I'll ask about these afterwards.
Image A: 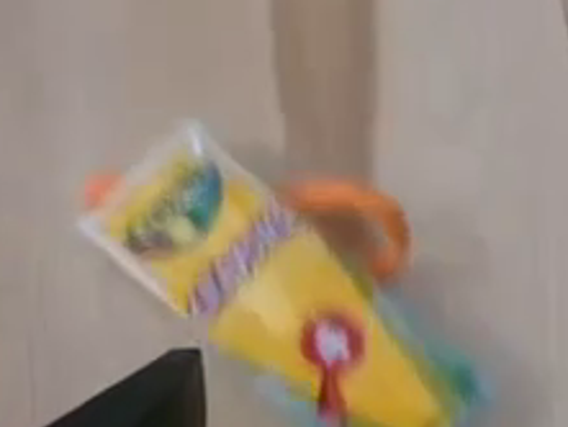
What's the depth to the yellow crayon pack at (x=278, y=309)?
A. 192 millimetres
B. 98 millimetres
A
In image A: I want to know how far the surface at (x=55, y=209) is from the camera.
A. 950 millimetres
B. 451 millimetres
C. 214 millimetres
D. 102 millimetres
C
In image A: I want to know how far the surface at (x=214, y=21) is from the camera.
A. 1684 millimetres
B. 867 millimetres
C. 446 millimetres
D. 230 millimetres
D
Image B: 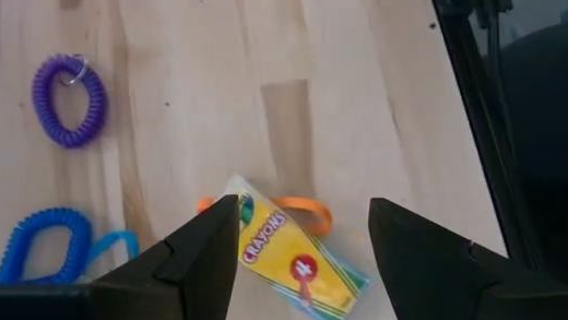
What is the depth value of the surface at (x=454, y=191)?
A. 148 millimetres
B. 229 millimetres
B
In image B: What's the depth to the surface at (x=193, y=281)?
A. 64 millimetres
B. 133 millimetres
A
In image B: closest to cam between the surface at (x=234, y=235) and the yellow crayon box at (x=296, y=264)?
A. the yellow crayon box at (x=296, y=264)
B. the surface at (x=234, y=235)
B
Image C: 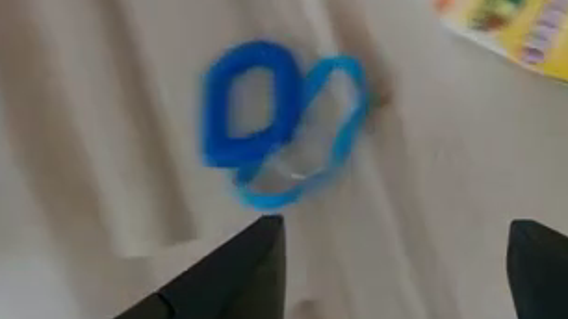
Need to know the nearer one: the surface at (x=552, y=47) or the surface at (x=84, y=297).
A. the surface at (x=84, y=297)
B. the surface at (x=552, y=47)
B
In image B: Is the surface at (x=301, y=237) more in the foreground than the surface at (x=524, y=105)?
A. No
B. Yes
B
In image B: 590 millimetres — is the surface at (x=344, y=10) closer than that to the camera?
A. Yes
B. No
A
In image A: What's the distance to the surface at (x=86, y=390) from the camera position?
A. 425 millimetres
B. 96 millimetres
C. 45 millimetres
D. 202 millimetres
D
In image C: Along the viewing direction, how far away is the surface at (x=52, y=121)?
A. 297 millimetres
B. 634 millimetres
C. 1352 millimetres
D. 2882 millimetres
A
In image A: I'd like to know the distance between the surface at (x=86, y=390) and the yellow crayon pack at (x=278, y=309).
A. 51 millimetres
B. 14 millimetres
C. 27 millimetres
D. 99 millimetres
A
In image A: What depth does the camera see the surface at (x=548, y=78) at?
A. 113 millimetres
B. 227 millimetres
B
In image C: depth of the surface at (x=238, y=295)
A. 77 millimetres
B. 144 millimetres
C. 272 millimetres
A
